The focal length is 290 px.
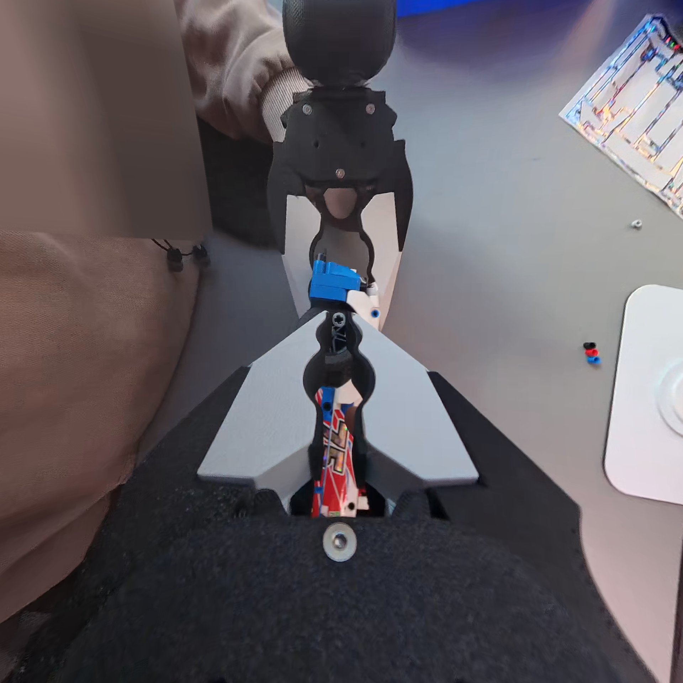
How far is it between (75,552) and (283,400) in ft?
1.201

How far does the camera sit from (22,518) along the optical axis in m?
0.199

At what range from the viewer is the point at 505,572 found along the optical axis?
0.046 m

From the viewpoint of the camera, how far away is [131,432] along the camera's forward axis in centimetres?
27.6

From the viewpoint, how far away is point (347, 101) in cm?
18.3

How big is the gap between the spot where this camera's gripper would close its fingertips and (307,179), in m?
0.108

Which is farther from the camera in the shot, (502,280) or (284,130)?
(502,280)

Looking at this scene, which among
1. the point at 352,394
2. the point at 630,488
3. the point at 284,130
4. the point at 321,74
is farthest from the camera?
the point at 630,488

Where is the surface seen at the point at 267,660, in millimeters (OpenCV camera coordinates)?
(-10, 42, 38)

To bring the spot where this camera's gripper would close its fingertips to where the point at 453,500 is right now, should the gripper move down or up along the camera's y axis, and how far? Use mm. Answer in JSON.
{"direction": "down", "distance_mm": 47}

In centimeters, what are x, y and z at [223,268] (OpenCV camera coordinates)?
(-12.5, -7.7, 30.5)

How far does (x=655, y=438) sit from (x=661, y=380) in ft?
0.204

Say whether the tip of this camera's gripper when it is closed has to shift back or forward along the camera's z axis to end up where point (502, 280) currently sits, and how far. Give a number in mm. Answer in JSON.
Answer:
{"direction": "forward", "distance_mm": 160}

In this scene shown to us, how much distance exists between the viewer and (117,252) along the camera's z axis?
230mm

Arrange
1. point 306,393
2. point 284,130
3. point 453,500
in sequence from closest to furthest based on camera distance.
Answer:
point 453,500 < point 306,393 < point 284,130

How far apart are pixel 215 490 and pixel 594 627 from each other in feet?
0.226

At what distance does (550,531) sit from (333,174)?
0.208 m

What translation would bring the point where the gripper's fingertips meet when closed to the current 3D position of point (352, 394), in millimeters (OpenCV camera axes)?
(7, 48, 30)

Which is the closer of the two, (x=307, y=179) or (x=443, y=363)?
(x=307, y=179)

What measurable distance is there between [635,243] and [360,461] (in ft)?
1.400

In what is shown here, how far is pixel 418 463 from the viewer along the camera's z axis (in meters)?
0.067

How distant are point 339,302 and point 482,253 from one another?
0.213 metres

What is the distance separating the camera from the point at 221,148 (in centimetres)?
29.2

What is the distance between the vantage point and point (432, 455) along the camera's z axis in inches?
2.69

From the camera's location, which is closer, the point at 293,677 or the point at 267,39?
the point at 293,677

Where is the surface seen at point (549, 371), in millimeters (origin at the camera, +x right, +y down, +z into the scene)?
(225, 32, 309)

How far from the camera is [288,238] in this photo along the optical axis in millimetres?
206
